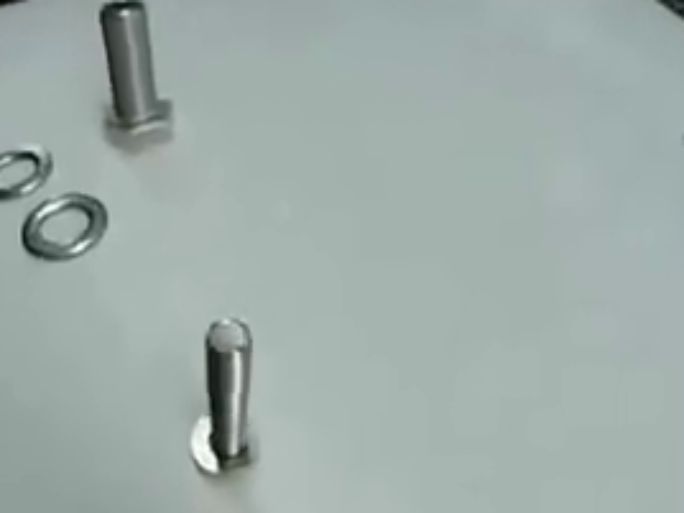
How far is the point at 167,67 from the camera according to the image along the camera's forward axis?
0.933 feet

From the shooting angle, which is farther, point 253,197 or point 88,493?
point 253,197

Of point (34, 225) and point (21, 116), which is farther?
point (21, 116)

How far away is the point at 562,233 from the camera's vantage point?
24.3cm

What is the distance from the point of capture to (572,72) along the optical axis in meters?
0.386

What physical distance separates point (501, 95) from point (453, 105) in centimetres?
4.7

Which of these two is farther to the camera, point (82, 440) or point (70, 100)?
point (70, 100)

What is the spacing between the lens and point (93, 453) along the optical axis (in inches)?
5.39

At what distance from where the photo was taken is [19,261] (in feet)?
0.587

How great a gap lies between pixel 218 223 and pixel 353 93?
12.6 cm

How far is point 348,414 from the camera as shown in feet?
0.530

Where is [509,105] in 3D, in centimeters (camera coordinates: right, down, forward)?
(10.6, -9.5, 31.5)

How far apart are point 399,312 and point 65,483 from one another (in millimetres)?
125

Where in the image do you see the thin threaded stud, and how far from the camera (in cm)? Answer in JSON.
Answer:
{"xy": [225, 394], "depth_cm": 11.2}

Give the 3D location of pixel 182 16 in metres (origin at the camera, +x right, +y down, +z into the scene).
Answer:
(-0.096, -0.170, 0.336)

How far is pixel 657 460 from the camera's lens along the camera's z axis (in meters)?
0.174

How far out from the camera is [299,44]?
1.053ft

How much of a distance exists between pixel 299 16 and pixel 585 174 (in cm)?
20.8

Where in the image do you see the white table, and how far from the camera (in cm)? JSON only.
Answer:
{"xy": [572, 241], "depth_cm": 24.1}
